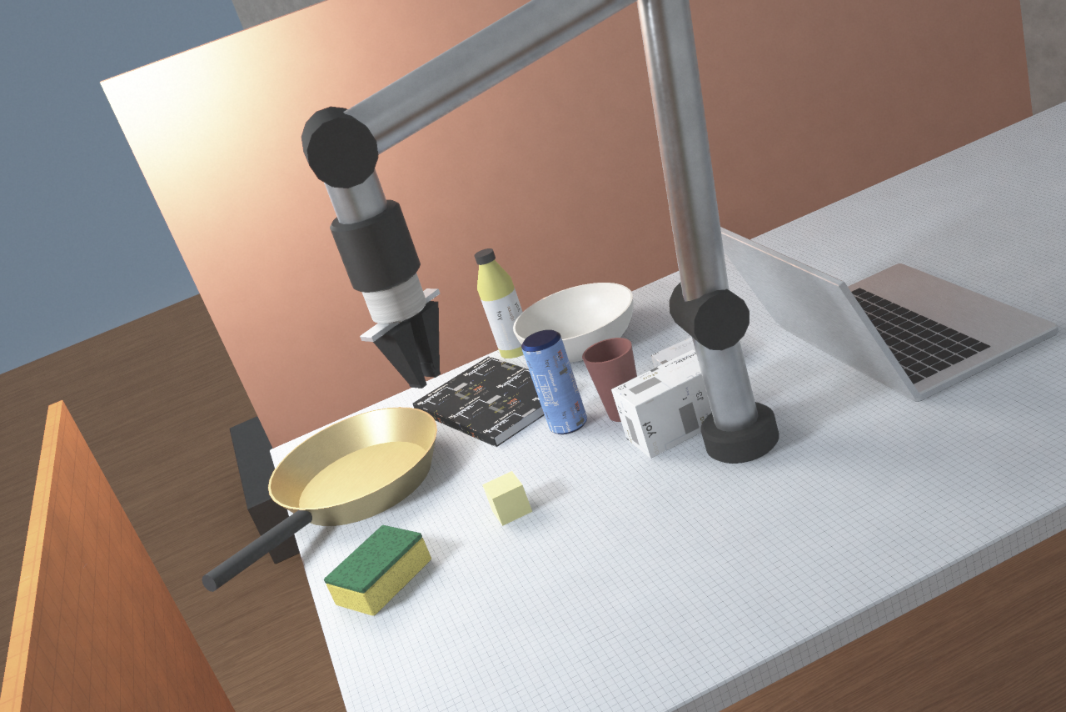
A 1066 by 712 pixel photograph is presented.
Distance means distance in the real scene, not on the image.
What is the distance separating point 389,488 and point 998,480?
713 mm

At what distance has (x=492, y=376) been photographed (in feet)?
5.445

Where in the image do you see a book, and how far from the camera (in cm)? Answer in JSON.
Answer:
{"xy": [485, 401], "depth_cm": 159.3}

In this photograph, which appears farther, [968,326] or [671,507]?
[968,326]

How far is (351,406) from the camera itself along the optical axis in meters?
2.019

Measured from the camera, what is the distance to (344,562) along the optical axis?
1.285m

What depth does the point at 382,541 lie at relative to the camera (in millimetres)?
1300

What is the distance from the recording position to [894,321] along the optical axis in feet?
4.752

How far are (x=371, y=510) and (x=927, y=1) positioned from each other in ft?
4.875

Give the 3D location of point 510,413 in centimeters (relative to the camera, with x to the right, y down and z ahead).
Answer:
(-3.0, 7.9, 153.9)

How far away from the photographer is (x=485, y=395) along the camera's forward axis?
1.611 meters

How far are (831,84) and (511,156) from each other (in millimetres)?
651

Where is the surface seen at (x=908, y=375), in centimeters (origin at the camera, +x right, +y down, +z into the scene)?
(44.5, 2.3, 132.4)

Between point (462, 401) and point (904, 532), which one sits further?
point (462, 401)

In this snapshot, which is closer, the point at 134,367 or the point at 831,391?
the point at 831,391

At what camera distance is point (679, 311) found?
1.248 meters

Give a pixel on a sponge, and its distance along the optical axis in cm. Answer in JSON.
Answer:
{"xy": [377, 569], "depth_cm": 125.0}

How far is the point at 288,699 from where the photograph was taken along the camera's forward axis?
2655 mm

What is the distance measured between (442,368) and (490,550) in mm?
800
